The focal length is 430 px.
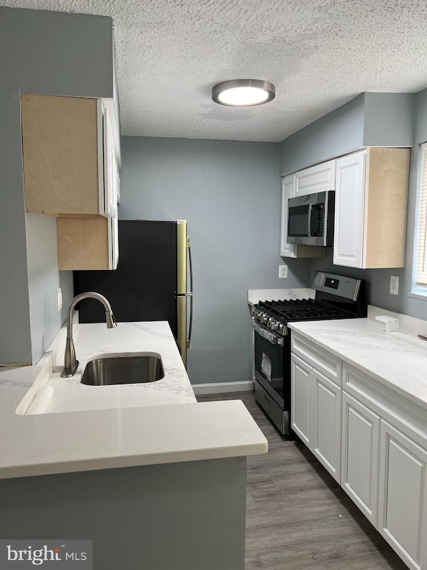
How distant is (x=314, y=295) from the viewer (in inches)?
164

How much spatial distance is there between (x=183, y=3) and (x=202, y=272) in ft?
8.56

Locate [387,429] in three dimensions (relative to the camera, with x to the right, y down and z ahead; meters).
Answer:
(0.80, 0.66, 1.97)

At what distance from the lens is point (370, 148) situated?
2.64m

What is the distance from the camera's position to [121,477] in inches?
44.8

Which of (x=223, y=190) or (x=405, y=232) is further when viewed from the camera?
(x=223, y=190)

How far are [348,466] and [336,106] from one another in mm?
2260

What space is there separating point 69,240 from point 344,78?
1.75 metres

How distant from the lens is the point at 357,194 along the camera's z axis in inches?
108

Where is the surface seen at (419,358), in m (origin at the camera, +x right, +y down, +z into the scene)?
(1.09, 0.39, 2.26)

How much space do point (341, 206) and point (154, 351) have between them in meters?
1.62

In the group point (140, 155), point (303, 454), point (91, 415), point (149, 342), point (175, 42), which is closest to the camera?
point (91, 415)

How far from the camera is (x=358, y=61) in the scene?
6.95 ft

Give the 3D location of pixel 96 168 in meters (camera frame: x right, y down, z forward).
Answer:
(-0.45, -0.45, 1.65)

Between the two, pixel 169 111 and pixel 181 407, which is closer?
pixel 181 407

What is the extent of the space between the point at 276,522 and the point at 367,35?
242 centimetres

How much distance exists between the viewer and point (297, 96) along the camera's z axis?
2686mm

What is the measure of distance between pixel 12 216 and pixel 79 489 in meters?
1.02

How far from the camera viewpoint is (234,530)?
1.21 metres

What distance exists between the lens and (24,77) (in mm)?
1584

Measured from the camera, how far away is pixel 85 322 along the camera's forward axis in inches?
126

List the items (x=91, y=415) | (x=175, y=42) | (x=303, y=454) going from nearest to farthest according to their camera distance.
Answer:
(x=91, y=415) < (x=175, y=42) < (x=303, y=454)

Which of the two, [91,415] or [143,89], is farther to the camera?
[143,89]
